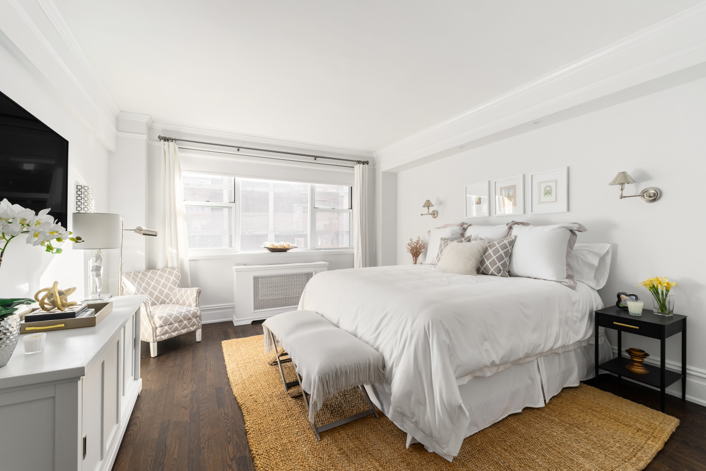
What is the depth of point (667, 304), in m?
2.12
